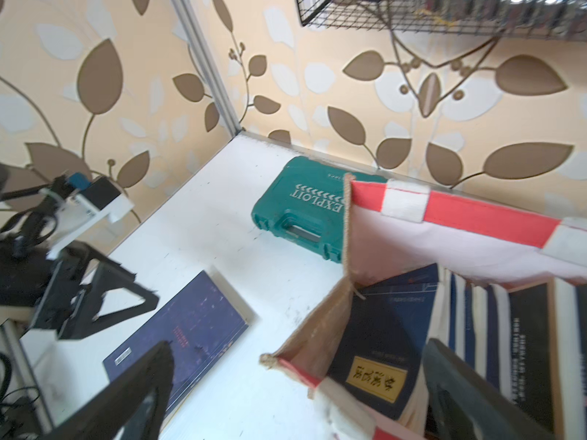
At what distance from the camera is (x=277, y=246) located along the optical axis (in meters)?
0.529

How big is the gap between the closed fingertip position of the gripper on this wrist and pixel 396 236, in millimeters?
212

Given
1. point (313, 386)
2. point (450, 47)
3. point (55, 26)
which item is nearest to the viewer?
point (313, 386)

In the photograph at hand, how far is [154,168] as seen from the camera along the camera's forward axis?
69.7 centimetres

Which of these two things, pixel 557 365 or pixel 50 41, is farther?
pixel 50 41

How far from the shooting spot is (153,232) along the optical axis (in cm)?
64.3

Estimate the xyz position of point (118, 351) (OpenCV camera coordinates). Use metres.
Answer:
(-0.310, 0.217, 0.437)

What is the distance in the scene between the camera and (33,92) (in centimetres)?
46.8

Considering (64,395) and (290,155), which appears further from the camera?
(290,155)

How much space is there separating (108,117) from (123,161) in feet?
0.333

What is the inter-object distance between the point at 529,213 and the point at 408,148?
36.4 centimetres

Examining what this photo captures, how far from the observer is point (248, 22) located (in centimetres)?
54.5

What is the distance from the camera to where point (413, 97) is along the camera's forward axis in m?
0.452

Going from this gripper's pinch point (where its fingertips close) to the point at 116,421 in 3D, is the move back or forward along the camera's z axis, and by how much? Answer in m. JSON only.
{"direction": "back", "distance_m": 0.029}

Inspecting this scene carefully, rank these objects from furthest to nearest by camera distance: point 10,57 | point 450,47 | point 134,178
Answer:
1. point 134,178
2. point 10,57
3. point 450,47

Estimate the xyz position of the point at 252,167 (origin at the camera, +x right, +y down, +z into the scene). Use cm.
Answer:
(-11.7, -14.3, 71.0)

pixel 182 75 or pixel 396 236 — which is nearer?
pixel 396 236

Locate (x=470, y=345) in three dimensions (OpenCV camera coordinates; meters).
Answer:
(0.164, 0.109, 0.231)

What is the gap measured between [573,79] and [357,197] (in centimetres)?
34.4

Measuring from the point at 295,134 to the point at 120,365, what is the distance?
24.44 inches

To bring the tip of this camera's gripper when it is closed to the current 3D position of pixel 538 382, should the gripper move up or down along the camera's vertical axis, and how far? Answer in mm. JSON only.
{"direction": "down", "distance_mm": 63}

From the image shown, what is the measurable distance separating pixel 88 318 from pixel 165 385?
0.242m

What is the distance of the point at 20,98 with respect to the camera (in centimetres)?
45.7

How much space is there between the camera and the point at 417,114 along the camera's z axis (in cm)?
46.9

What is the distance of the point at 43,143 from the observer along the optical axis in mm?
502

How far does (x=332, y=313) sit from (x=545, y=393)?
0.508ft

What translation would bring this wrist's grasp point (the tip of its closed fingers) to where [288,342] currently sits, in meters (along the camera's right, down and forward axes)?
(-0.004, 0.038, 0.094)
